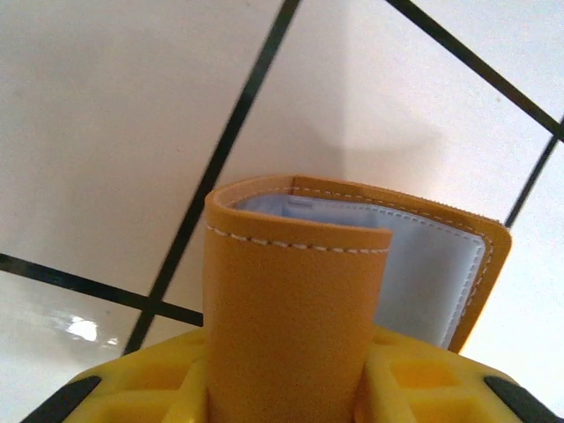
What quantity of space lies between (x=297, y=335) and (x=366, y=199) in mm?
51

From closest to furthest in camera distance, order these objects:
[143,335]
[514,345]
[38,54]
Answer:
[38,54], [143,335], [514,345]

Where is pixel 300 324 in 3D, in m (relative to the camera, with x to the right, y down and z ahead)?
(0.003, 0.018, 0.056)

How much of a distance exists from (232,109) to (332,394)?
0.066 m

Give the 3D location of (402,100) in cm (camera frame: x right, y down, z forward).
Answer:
(3.4, -3.2, 9.7)

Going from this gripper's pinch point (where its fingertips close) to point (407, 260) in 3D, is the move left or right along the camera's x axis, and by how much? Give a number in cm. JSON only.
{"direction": "right", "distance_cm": 3.6}

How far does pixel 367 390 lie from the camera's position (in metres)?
0.065

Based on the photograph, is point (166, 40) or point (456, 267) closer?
point (166, 40)

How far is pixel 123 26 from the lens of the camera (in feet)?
0.245

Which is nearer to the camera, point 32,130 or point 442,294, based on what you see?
point 32,130

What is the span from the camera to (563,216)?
12.7cm

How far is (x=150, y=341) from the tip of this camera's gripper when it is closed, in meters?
0.037

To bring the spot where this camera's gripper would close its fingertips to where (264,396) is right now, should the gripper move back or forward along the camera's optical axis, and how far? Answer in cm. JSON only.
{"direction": "back", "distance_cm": 3.5}

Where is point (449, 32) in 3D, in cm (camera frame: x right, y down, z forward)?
(4.7, -5.1, 9.6)

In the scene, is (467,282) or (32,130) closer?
(32,130)

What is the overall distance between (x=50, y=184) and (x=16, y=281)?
2.5 centimetres

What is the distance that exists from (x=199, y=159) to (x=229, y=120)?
0.040 ft

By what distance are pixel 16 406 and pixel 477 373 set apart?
0.355 ft

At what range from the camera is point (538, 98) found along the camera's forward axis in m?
0.111

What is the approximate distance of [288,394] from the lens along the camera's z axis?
59mm

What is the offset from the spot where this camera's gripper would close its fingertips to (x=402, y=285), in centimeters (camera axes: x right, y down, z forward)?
(3.6, -1.2, 1.2)

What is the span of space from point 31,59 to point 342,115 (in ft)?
0.236

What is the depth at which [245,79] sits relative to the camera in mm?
84

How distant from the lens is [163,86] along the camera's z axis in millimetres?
80

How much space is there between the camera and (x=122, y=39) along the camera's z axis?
75 millimetres

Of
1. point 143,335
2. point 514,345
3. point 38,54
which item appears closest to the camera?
point 38,54

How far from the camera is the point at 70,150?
7.7 cm
